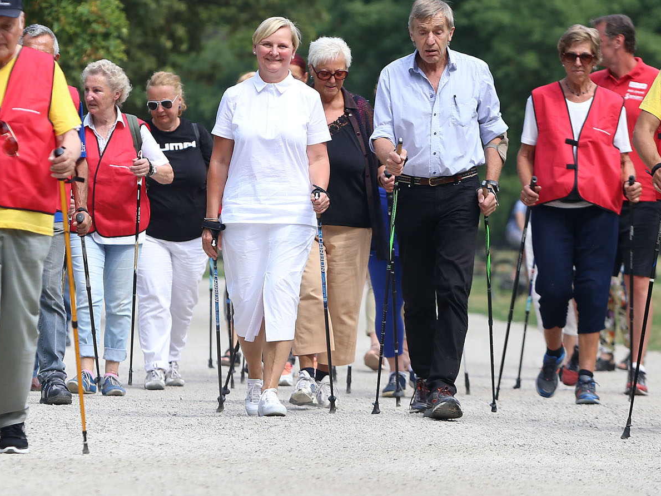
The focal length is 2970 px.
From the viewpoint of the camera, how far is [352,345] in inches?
776

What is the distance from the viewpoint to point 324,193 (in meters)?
17.2

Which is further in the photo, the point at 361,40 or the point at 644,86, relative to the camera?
the point at 361,40

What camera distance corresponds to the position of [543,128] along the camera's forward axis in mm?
19850

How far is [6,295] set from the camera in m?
13.6

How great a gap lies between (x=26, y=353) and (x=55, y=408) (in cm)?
412

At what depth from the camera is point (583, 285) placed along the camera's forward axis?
65.2 ft

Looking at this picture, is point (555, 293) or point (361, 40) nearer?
point (555, 293)

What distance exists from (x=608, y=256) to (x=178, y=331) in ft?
12.5

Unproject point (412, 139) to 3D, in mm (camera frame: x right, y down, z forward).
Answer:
(487, -644, 17616)

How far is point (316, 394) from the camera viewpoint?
18.3m

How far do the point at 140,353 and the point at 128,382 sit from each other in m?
5.72

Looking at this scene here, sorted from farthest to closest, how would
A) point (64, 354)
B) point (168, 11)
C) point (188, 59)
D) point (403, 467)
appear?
1. point (188, 59)
2. point (168, 11)
3. point (64, 354)
4. point (403, 467)

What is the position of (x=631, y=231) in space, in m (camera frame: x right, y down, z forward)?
(2.11, -0.12, 20.87)

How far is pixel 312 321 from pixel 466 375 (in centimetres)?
200

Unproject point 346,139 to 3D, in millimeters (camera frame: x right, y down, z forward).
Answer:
(104, -725, 19828)

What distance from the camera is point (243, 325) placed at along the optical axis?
17.6 m

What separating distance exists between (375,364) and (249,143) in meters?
6.80

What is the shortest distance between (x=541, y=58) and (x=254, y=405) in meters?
56.4

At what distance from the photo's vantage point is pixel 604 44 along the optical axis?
21276mm

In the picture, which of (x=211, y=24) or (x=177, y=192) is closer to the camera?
(x=177, y=192)

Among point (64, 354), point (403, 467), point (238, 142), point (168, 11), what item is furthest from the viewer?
point (168, 11)

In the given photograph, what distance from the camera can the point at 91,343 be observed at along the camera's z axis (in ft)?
74.5
